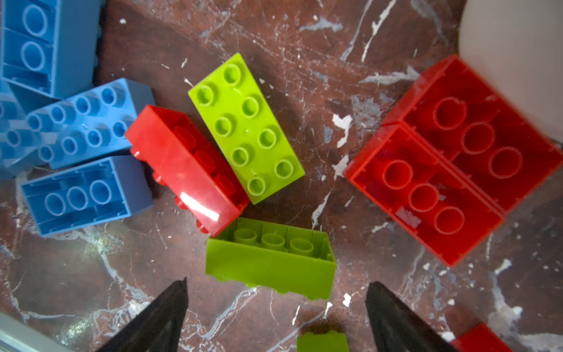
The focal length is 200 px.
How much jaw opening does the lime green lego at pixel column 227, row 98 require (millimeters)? 31mm
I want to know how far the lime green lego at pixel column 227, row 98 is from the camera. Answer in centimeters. 9.8cm
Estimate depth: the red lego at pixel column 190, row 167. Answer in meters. 0.094m
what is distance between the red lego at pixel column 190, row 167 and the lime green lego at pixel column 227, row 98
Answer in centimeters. 3.7cm
